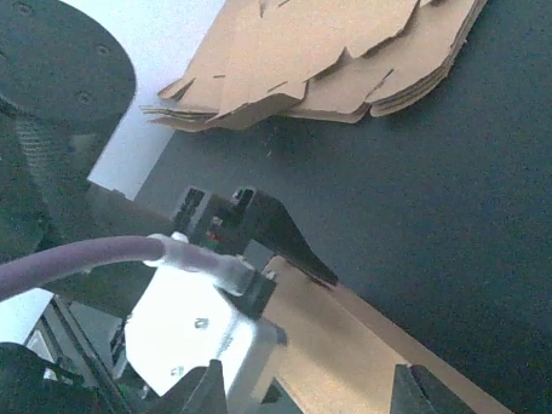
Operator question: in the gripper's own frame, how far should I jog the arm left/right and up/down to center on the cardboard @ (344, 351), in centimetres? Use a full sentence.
To center the cardboard @ (344, 351) on the tool axis, the gripper moves 1.9 cm to the right and 8.4 cm down.

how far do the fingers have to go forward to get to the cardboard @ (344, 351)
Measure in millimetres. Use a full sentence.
The along-axis distance from the fingertips to the cardboard @ (344, 351) works out to 108 mm.

